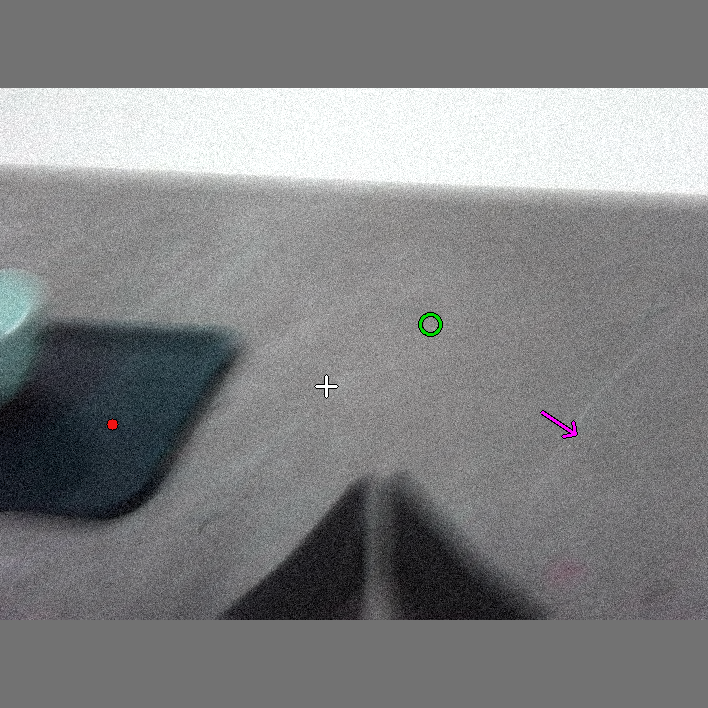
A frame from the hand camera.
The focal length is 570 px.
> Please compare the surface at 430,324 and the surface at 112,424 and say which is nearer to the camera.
the surface at 112,424
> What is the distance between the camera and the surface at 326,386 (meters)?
0.355 m
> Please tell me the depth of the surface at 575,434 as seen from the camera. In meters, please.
0.311 m
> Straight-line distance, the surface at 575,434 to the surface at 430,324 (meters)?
0.141 m
